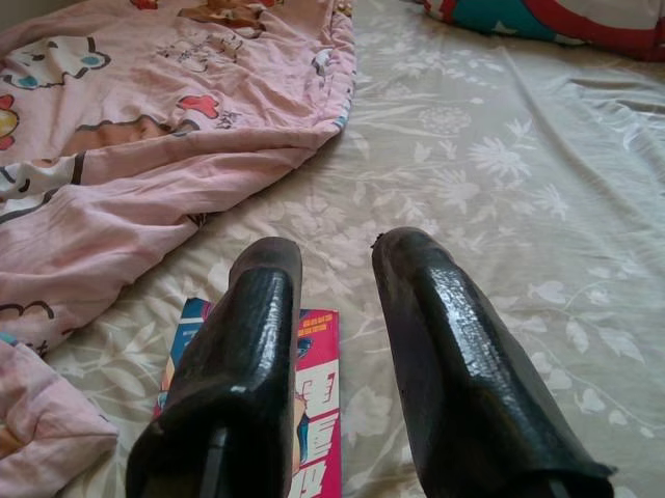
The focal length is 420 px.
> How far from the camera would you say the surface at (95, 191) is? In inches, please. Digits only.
18.2
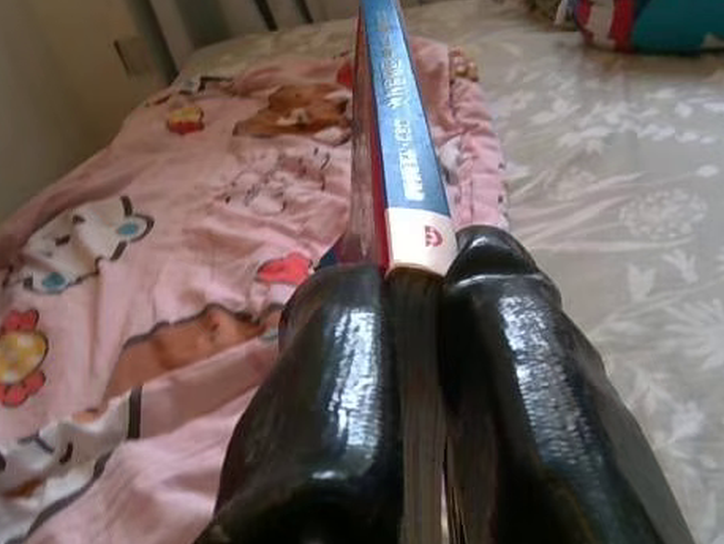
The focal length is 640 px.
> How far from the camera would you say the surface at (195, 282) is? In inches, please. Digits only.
26.9
